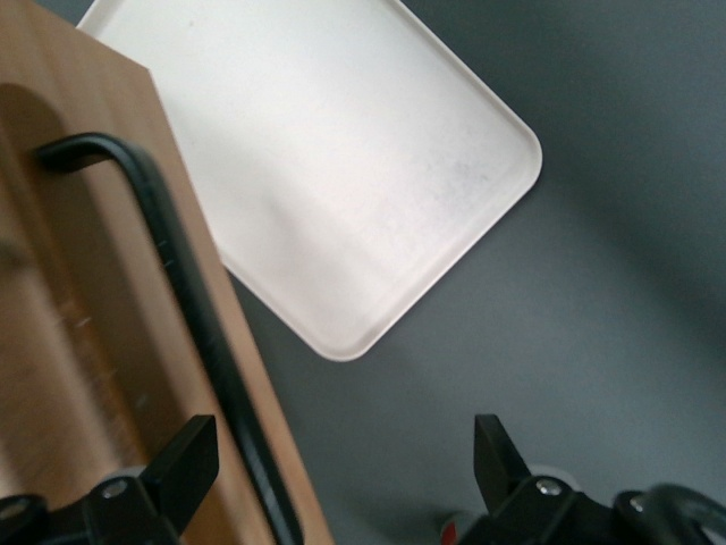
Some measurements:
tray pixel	(x=340, y=170)
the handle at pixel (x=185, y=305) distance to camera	16 cm
